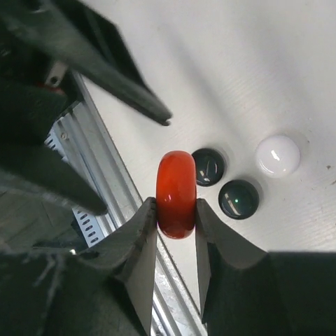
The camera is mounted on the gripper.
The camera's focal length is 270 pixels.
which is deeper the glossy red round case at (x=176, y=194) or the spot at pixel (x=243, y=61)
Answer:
That's the spot at pixel (x=243, y=61).
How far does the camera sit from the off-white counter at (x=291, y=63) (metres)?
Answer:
Around 0.308 metres.
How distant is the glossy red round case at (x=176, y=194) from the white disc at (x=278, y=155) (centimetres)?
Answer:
Roughly 21.1 centimetres.
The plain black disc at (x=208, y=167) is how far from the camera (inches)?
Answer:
I'd estimate 13.2 inches.
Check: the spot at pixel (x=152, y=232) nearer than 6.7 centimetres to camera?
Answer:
Nope
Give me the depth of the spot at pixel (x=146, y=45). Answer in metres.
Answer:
Approximately 0.388 metres.
